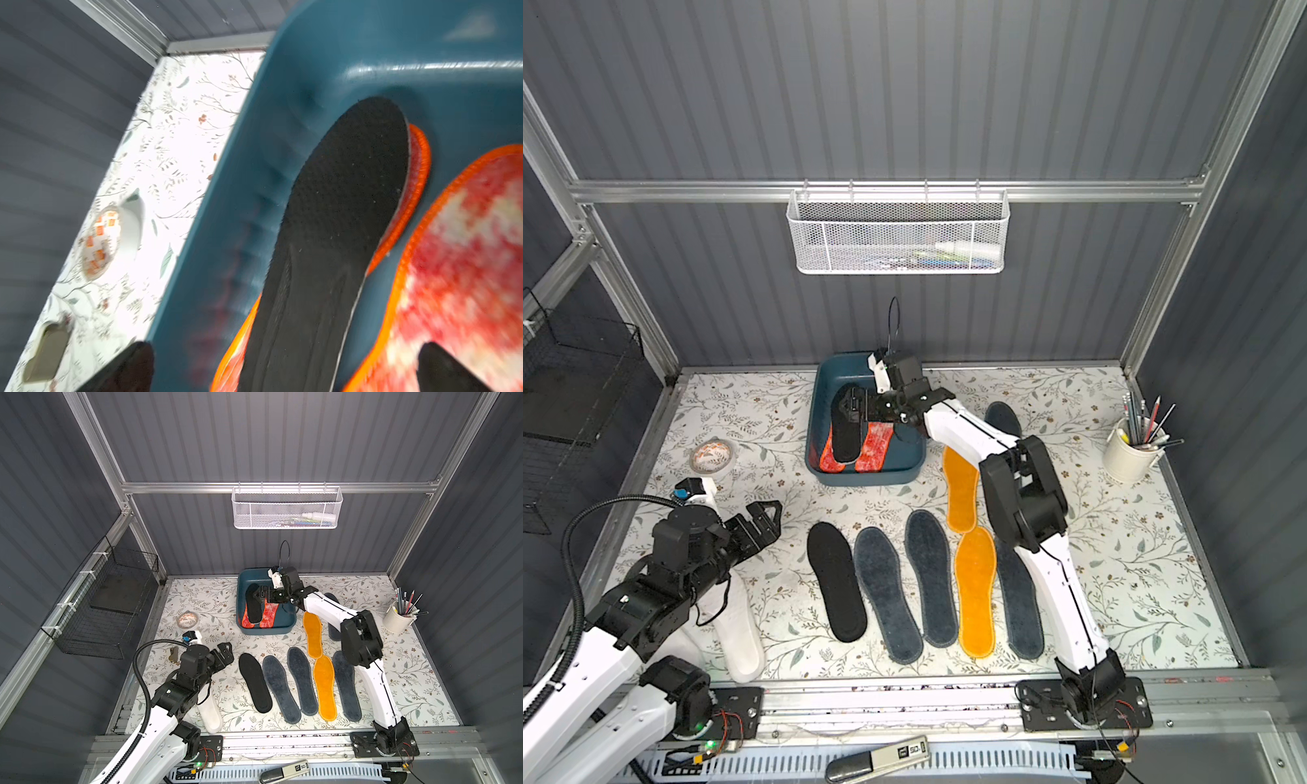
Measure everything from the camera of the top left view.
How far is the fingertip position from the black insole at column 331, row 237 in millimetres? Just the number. 96
